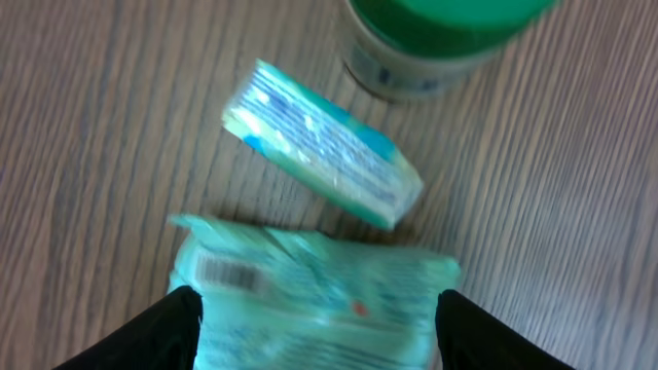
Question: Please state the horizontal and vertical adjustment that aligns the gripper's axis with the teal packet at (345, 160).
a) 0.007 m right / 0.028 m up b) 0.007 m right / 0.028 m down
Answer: a

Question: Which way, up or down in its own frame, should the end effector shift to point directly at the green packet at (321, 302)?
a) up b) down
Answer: b

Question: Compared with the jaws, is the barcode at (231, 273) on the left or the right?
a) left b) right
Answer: a

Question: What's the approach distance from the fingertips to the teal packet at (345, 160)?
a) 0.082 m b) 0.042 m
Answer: b

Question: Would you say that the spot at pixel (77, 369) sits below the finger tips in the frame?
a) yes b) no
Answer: a

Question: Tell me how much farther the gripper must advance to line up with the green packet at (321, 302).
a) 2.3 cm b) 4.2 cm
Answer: b

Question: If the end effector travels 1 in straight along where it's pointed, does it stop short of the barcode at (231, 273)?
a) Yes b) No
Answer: a

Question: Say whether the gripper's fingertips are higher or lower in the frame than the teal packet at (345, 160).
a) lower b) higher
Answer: a

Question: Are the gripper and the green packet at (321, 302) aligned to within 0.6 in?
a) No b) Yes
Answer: a

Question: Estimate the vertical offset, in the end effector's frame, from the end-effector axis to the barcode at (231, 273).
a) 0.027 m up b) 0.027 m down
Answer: b

